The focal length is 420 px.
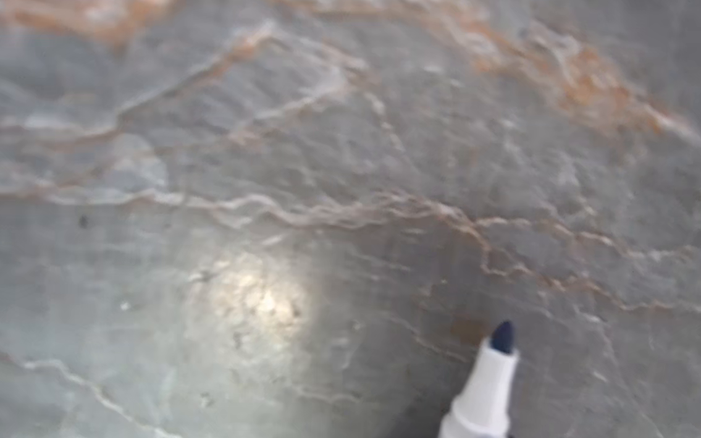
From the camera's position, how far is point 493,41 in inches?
2.74

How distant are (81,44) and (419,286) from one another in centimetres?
6.9

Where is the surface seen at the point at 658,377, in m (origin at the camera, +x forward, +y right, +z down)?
(0.077, 0.067, 0.032)

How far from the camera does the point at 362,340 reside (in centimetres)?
8.6

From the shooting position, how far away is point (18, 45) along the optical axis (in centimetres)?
8.3

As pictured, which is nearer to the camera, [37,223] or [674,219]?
[674,219]

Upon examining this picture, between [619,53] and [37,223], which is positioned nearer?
[619,53]

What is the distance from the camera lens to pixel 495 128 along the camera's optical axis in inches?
2.85

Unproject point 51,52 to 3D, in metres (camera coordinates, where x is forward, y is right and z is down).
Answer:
(0.083, -0.048, -0.025)

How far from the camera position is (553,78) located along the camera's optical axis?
2.71 inches

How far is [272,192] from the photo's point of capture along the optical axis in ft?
0.268

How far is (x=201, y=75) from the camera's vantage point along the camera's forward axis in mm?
79

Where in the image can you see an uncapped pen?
(469, 422)

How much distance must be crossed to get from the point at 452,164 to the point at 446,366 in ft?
0.130

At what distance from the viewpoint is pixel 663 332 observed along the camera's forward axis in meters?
0.075

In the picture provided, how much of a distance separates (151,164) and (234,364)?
0.040 meters

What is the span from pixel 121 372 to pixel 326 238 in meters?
0.051
